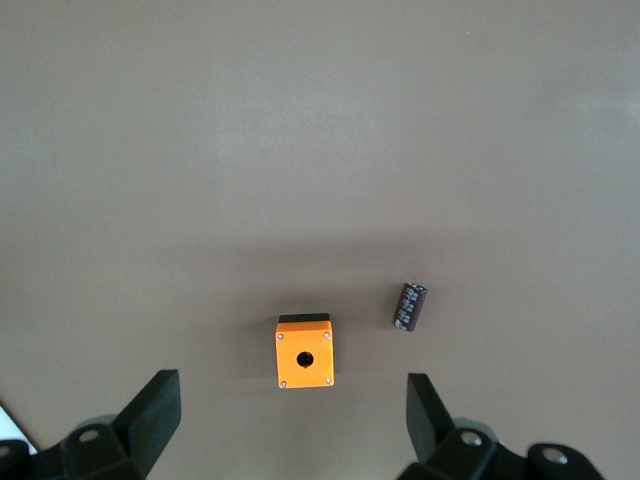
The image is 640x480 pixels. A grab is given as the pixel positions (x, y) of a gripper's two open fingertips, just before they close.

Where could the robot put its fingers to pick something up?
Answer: [[272, 350], [338, 347]]

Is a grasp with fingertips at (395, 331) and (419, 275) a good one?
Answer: Yes

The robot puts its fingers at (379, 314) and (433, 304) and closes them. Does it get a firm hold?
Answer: Yes

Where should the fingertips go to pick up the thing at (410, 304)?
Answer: [[392, 300], [424, 309]]

